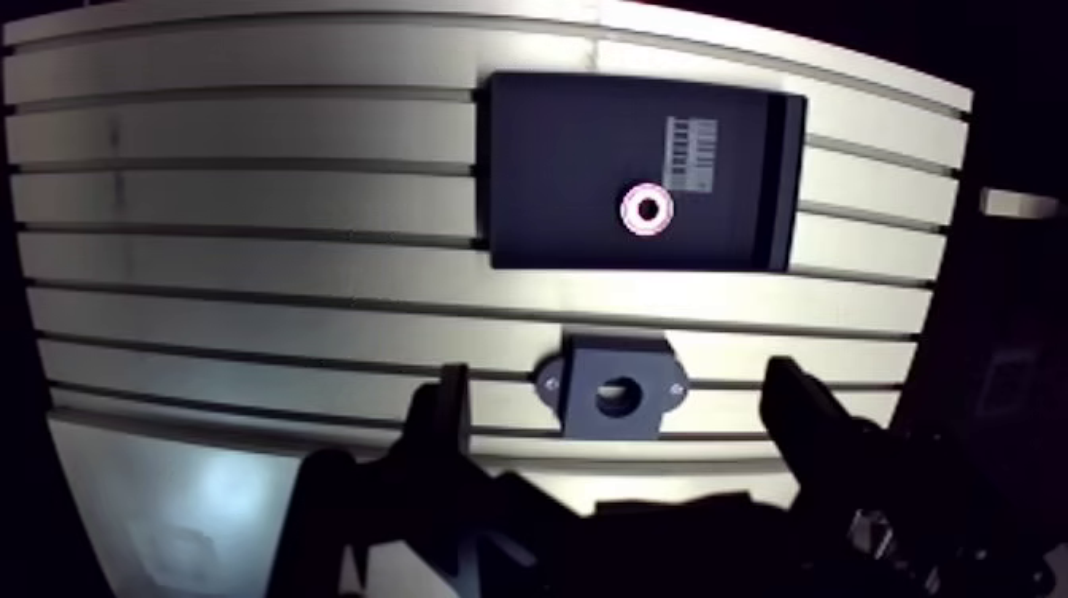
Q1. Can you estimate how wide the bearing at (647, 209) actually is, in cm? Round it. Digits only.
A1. 4

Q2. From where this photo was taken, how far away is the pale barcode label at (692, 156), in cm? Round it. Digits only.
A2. 39

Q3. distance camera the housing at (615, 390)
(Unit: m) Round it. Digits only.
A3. 0.46

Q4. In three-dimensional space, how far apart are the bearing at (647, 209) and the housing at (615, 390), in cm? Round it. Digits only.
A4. 14

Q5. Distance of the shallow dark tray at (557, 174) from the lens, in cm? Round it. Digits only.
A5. 39

